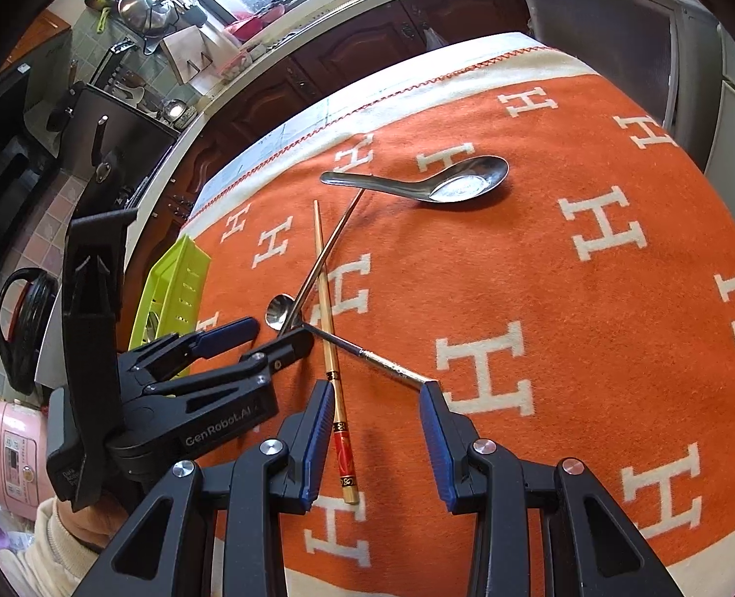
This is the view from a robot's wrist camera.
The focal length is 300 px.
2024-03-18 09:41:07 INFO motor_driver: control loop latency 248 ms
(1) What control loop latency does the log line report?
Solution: 248 ms
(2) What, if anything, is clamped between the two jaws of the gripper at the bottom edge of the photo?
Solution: Nothing; the jaws are open.
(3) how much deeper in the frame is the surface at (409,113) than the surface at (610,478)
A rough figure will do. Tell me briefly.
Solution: Relative to the surface at (610,478), the surface at (409,113) is further back by 19 centimeters.
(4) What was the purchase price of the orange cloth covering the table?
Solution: The photo cannot show that.
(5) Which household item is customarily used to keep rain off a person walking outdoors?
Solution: An umbrella
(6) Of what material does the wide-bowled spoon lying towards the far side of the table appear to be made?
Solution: It appears to be made of shiny metal, such as stainless steel.
